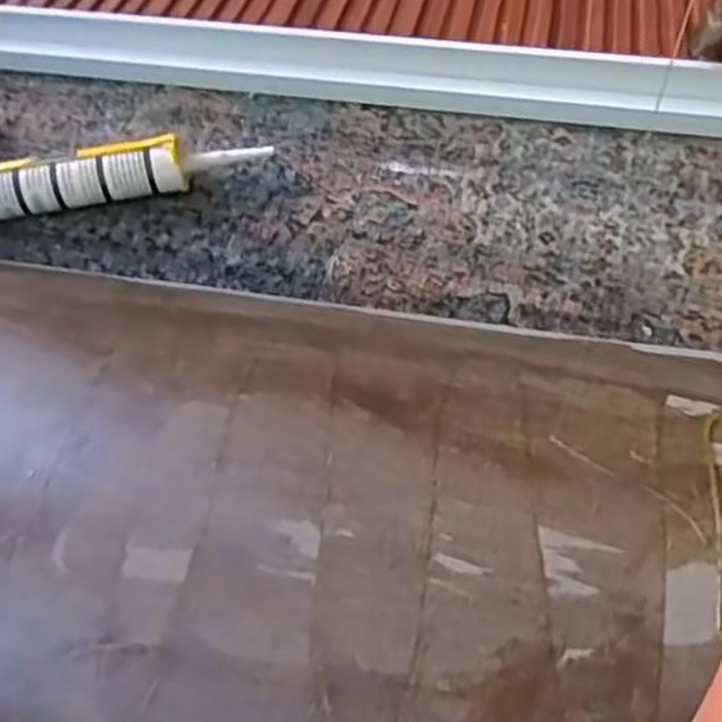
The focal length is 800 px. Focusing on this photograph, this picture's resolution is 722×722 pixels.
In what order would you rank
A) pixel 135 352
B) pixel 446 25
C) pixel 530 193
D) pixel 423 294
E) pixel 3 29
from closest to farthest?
1. pixel 135 352
2. pixel 423 294
3. pixel 530 193
4. pixel 446 25
5. pixel 3 29

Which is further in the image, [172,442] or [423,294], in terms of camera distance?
[423,294]

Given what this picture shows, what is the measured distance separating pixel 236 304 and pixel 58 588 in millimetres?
282

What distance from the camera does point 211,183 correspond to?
811 mm

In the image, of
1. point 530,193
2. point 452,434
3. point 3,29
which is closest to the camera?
point 452,434

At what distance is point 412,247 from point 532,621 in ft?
1.254

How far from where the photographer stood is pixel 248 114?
89.2 cm

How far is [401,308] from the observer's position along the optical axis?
0.701 m

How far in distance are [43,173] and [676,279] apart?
597 mm

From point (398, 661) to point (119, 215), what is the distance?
519 mm

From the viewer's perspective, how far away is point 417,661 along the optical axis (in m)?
0.457

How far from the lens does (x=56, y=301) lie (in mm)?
686

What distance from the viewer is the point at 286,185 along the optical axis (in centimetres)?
80.8

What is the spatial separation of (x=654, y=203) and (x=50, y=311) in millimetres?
560

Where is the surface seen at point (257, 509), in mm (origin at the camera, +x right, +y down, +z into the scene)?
(-64, 92, 513)

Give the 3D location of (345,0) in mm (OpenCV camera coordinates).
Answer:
(-16, -426, 929)

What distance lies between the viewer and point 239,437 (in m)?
0.552

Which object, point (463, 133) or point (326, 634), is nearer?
point (326, 634)

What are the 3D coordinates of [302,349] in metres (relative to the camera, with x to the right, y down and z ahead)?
(-0.044, -0.010, 0.630)

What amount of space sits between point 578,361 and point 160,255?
393 mm

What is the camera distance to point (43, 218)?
0.787m

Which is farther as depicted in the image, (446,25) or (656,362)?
(446,25)

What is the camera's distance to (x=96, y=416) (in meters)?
0.568
